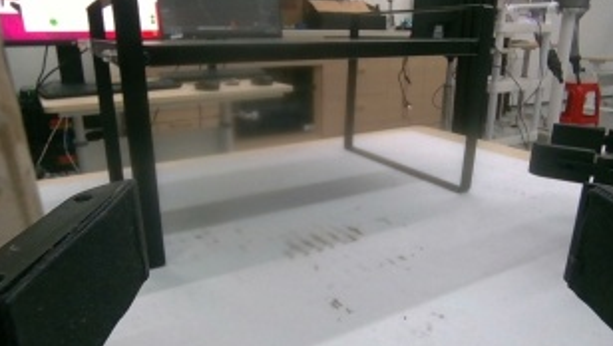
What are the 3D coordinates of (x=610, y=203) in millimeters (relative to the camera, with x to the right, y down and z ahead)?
(57, 6, 80)

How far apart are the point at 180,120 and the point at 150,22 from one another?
0.713m

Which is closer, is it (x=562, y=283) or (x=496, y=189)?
(x=562, y=283)

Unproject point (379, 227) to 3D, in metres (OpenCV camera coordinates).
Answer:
(0.060, 0.045, 0.358)

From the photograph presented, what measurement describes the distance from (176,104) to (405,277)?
1.220 meters

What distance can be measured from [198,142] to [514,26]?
2.055 metres

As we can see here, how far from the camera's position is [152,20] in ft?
5.134

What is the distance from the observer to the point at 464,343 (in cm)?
22.5

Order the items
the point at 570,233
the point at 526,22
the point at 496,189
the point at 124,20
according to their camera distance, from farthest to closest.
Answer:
the point at 526,22, the point at 496,189, the point at 570,233, the point at 124,20

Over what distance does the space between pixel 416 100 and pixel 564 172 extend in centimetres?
201.3

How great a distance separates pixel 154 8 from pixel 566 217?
1.554 m

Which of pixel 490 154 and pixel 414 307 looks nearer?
pixel 414 307

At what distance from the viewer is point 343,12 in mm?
2945

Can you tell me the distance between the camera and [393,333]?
23.3 centimetres

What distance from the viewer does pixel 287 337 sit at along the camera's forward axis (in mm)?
232

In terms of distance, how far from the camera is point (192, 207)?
399 millimetres

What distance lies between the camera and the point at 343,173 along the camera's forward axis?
49.3cm

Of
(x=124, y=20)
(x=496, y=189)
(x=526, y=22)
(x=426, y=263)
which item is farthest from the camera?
(x=526, y=22)

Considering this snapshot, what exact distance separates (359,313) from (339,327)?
0.059 feet

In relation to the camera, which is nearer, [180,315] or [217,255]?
[180,315]

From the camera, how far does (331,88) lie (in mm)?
3006

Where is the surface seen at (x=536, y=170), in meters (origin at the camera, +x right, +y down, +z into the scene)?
(0.165, -0.002, 0.307)

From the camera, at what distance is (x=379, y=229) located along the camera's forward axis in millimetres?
355
